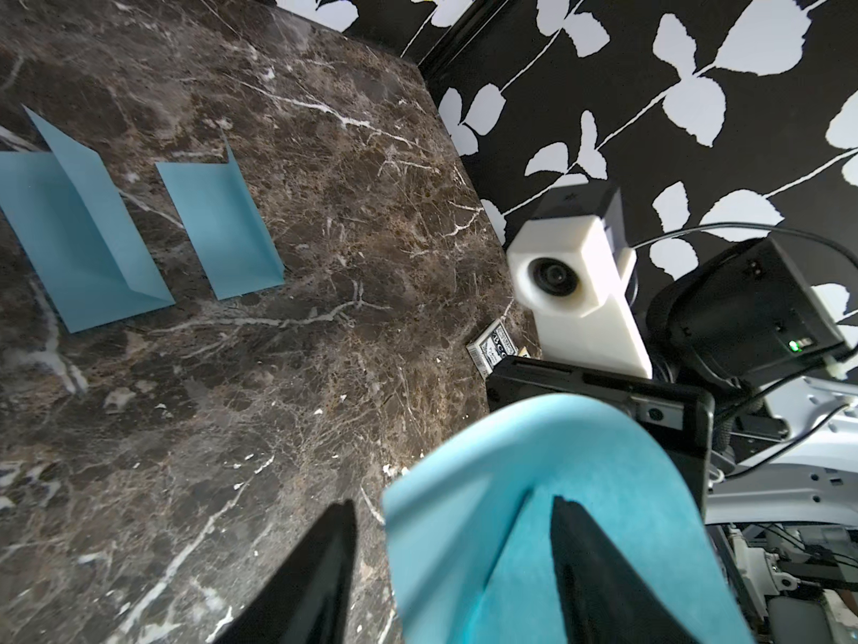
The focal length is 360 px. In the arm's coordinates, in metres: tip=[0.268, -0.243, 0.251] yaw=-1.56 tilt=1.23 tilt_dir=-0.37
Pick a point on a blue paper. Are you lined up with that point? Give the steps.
Blue paper: at (228, 233)
Going straight down, the gripper lands at: (190, 551)
Error right in the picture ≈ -0.053 m (measured parallel to the ground, though from here the point appears right of the landing spot)
Error up in the picture ≈ 0.224 m
Picture right, in the arm's axes = (cos(yaw), sin(yaw)) = (cos(-1.56), sin(-1.56)) = (0.011, -1.000)
Picture up, in the arm's axes = (-sin(yaw), cos(yaw)) = (1.000, 0.011)
Move = error right · picture right + error up · picture up = -0.053 · (0.011, -1.000) + 0.224 · (1.000, 0.011) = (0.223, 0.055) m
Target = tip + move = (0.268, -0.243) + (0.223, 0.055) = (0.491, -0.188) m
Distance to move = √(0.223² + 0.055²) = 0.230 m
Lined up (within 0.02 m)? 0.230 ≥ 0.02, so no
